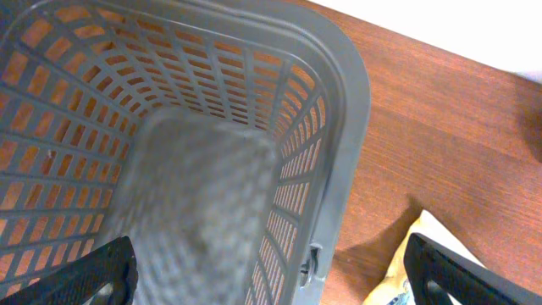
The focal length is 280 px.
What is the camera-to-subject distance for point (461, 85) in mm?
489

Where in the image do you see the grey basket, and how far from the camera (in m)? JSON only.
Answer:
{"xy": [339, 127], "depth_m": 0.177}

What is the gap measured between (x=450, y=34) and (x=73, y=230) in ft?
2.16

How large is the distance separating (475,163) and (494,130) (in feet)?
0.24

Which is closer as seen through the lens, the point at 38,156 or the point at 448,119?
the point at 38,156

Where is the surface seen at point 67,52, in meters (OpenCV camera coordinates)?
(-0.204, -0.100, 0.270)

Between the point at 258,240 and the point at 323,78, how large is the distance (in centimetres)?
28.8

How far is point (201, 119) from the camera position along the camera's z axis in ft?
1.44

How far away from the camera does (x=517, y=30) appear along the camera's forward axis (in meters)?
0.42

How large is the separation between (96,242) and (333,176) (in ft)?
1.29

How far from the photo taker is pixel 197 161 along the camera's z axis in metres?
0.43

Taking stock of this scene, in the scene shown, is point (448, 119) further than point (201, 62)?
Yes

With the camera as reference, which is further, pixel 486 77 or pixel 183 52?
pixel 486 77

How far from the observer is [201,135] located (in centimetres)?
43.6

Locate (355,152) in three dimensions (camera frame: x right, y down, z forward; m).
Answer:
(0.052, -0.001, 0.173)

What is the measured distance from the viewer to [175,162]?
0.43 meters

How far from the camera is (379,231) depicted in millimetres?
445

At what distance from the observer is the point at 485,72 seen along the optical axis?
493 mm
